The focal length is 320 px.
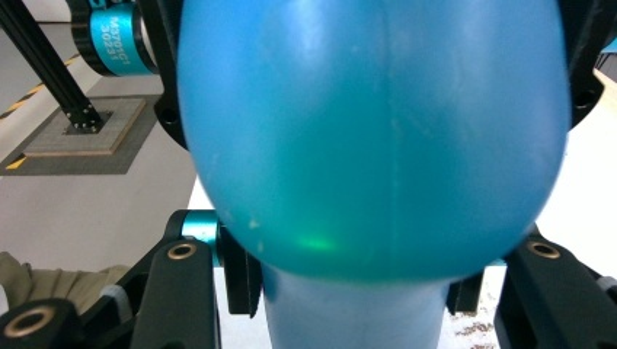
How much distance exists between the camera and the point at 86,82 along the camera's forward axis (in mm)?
1942

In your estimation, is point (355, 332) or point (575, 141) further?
point (575, 141)

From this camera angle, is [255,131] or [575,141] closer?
[255,131]

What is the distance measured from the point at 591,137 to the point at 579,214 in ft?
0.433

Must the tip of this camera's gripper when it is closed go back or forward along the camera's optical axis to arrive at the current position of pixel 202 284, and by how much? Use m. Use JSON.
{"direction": "back", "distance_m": 0.052}

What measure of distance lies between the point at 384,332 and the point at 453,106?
52mm

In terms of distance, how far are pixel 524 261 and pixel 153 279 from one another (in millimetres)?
76

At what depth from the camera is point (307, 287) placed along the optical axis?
0.205 ft

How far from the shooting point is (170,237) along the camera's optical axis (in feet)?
0.272

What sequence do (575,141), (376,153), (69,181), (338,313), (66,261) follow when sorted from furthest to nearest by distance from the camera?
(69,181) → (66,261) → (575,141) → (338,313) → (376,153)

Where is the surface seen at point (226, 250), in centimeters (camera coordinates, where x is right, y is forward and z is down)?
(-2.1, 8.2, 2.0)

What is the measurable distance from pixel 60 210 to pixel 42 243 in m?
0.151

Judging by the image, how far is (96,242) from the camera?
1.110 m

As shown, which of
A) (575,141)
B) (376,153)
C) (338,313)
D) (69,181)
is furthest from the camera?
(69,181)

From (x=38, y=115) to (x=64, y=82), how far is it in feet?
1.528

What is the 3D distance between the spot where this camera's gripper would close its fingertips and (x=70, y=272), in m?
0.457

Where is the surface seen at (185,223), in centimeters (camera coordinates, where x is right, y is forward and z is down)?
(-3.4, 8.6, 1.4)

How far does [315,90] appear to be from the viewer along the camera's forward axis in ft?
0.142

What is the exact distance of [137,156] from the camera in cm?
142.5

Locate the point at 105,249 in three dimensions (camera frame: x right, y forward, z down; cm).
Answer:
(-70.2, 108.9, 26.2)

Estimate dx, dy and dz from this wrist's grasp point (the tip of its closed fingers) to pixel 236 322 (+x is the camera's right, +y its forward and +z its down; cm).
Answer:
(-6.3, 12.8, 10.6)

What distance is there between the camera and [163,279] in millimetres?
61

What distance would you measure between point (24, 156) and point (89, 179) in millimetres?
425

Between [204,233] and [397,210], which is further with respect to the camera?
[204,233]

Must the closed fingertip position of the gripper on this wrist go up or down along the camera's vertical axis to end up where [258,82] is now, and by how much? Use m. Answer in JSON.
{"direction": "up", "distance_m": 0.020}

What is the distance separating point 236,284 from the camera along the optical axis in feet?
0.276

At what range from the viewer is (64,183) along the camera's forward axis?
52.04 inches
